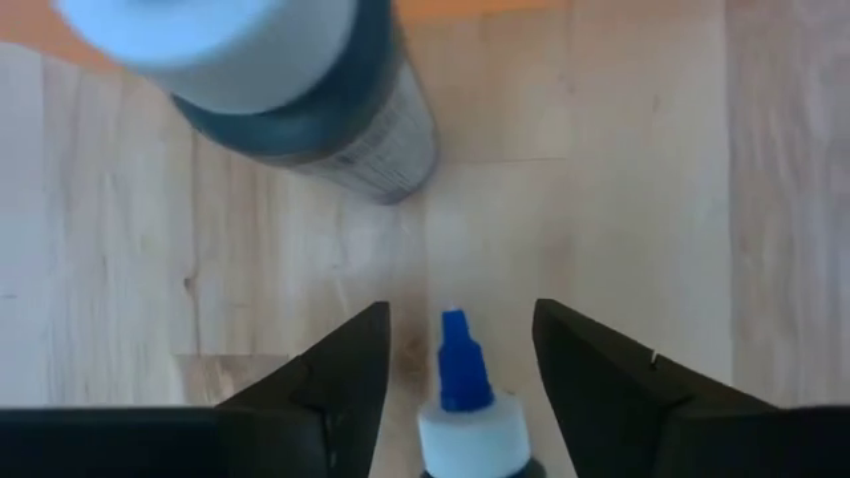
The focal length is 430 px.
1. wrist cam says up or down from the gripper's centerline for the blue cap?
Down.
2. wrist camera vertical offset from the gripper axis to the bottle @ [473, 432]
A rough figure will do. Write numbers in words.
Two centimetres down.
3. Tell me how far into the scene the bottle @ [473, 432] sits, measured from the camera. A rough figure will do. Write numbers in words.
Ten centimetres.
